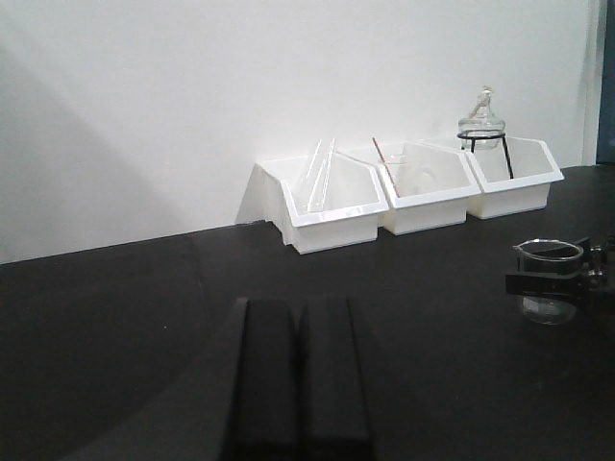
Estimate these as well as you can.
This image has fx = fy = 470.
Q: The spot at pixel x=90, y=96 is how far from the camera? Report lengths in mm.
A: 765mm
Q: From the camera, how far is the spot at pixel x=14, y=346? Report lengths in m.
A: 0.523m
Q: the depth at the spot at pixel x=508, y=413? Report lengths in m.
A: 0.362m
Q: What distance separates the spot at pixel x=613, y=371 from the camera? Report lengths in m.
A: 0.397m
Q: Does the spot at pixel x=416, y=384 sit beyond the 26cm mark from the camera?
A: yes
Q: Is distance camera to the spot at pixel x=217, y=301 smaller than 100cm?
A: yes
